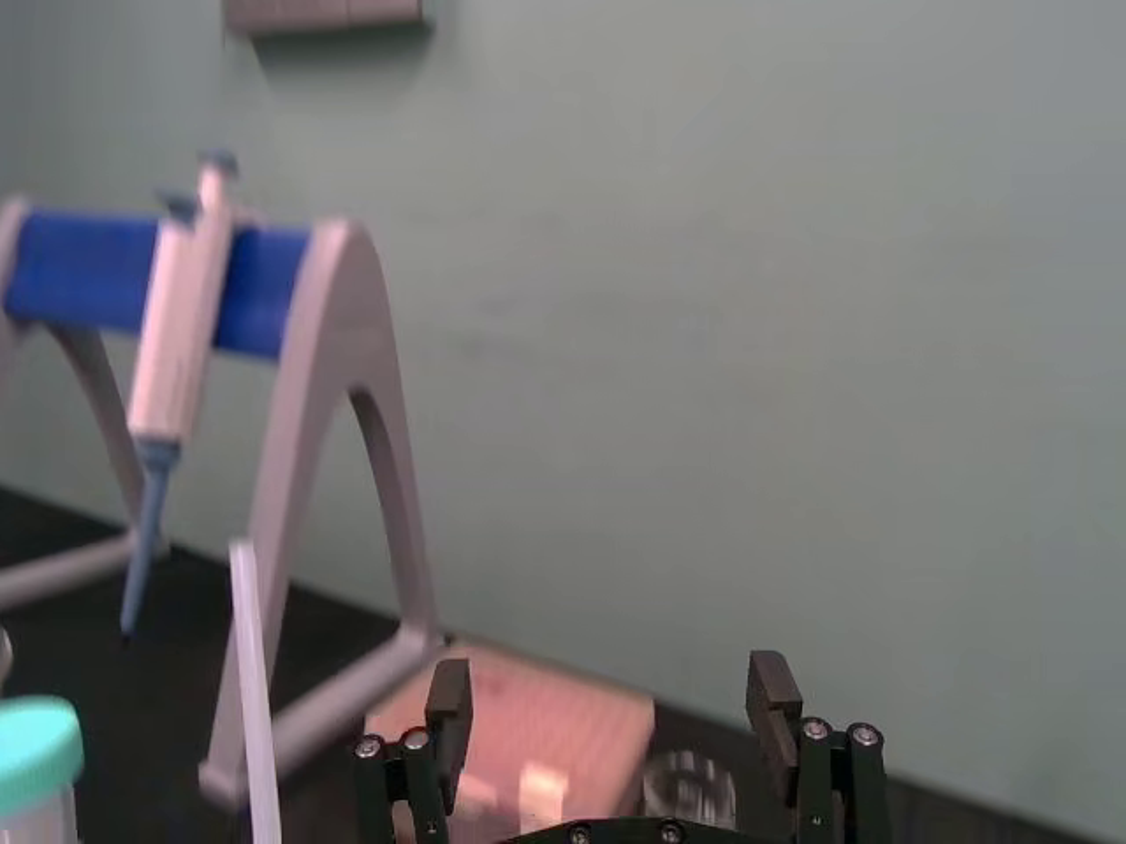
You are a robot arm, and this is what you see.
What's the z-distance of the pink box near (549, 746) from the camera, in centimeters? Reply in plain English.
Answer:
Its depth is about 31.2 cm.
